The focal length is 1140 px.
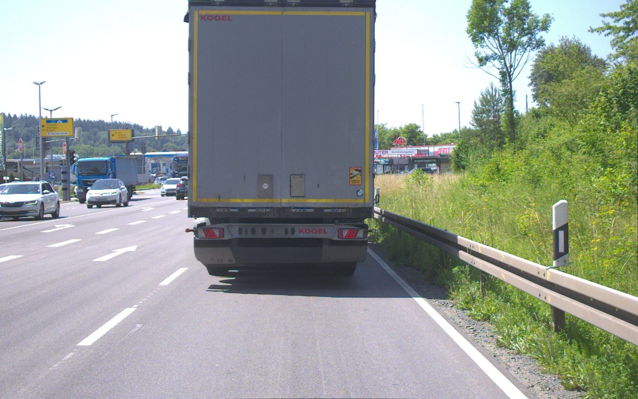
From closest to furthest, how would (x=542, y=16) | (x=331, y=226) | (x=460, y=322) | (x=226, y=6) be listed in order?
(x=460, y=322) < (x=226, y=6) < (x=331, y=226) < (x=542, y=16)

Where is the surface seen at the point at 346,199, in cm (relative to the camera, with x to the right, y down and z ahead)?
(40, 6, 1526)

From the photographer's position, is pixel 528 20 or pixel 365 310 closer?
pixel 365 310

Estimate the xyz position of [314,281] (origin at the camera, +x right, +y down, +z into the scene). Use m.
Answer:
(-0.03, 1.29, 17.32)

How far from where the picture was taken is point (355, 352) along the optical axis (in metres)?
10.2

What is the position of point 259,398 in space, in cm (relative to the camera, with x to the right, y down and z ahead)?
(-40, 141, 801)

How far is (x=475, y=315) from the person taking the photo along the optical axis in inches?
513

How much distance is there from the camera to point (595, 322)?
824cm

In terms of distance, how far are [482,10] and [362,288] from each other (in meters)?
34.3

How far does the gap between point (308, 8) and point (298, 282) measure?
166 inches

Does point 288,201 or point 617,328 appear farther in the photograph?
point 288,201

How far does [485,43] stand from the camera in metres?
47.7

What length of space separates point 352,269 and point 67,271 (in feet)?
15.7

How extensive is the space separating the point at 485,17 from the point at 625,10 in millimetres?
5635

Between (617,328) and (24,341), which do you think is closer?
(617,328)

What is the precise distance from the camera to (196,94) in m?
14.9

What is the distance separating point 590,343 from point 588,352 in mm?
329

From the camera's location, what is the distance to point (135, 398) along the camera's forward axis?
7989 millimetres

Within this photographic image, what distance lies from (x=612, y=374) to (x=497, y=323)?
4.15 meters

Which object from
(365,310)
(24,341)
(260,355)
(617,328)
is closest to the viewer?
(617,328)

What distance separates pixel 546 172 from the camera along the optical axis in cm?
3373

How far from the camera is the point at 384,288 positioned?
16.2 meters

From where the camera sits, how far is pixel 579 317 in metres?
8.67
